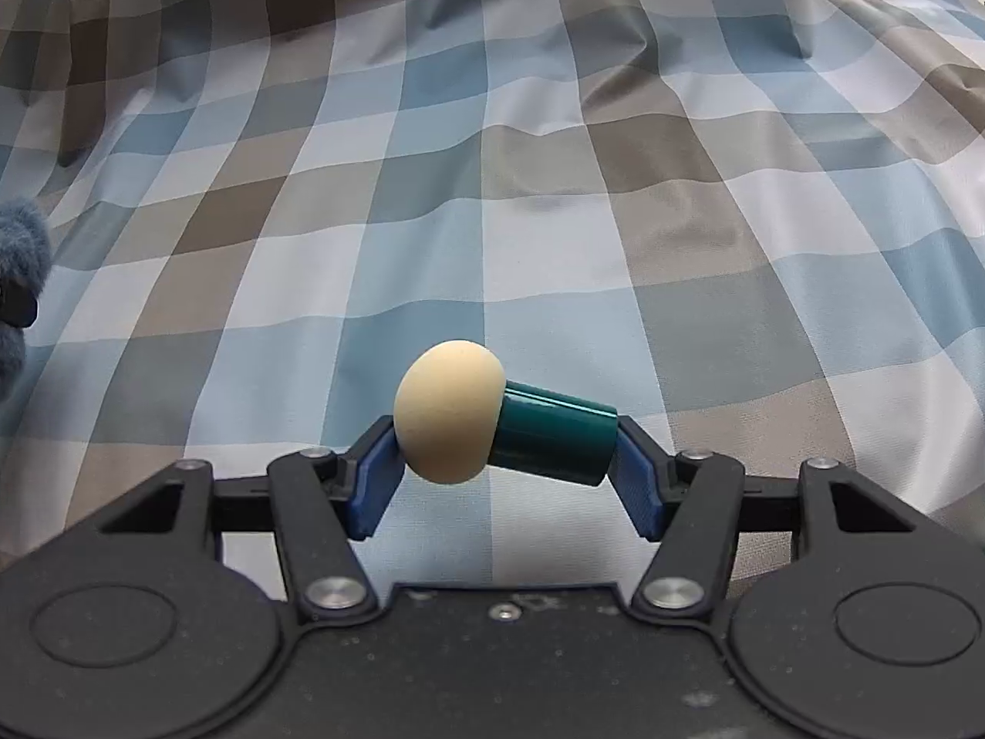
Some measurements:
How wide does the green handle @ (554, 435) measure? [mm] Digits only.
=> 28
